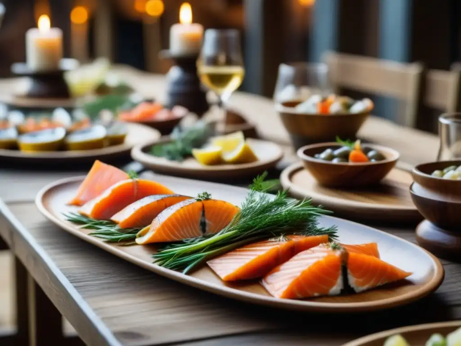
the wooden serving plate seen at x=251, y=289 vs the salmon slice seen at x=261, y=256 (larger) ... the wooden serving plate
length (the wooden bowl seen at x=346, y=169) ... 4.1 inches
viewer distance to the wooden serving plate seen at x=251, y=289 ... 34.4 inches
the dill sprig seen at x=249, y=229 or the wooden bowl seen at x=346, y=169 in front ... the dill sprig
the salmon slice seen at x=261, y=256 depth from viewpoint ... 34.7 inches
